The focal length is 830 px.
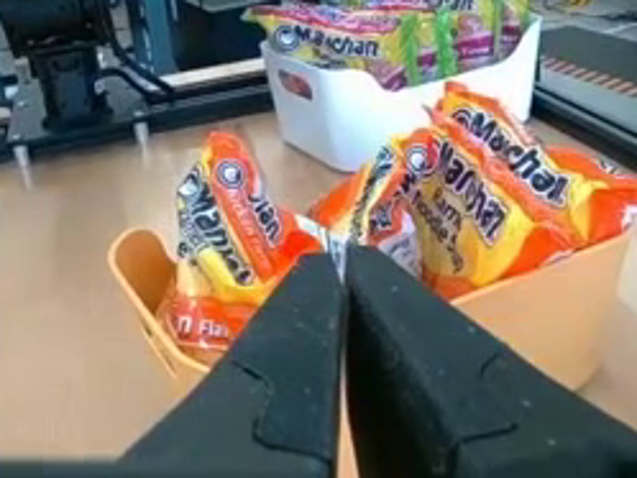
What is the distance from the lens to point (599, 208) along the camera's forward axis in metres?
0.35

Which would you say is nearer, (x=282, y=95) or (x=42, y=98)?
(x=282, y=95)

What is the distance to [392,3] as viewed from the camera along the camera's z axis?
24.67 inches

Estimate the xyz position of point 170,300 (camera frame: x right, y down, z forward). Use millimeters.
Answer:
(-58, 24, 326)

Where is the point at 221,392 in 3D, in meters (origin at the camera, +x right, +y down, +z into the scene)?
(-0.008, 0.013, 0.070)

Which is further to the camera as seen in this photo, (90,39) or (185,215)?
(90,39)

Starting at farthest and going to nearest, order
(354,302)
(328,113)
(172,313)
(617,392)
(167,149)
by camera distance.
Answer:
(167,149), (328,113), (617,392), (172,313), (354,302)

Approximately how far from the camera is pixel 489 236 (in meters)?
0.34

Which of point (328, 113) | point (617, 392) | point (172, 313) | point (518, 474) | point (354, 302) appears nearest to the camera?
point (518, 474)

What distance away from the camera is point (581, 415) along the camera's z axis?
6.7 centimetres

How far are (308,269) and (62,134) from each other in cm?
63.2

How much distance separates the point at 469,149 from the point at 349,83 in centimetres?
21.8

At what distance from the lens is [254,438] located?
2.47 inches

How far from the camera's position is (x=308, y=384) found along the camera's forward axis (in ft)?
0.23

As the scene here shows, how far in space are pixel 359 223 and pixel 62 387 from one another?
0.17 m

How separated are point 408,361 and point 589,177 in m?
0.30

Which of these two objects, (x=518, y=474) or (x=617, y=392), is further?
(x=617, y=392)

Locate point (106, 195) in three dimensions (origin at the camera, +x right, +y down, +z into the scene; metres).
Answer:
(-0.157, -0.032, 0.604)

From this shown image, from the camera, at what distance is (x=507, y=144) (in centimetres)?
37.6

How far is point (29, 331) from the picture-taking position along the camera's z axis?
450mm

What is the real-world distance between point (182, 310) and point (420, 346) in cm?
24.1

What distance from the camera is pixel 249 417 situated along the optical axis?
6.6 cm

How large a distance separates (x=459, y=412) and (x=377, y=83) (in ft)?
1.78
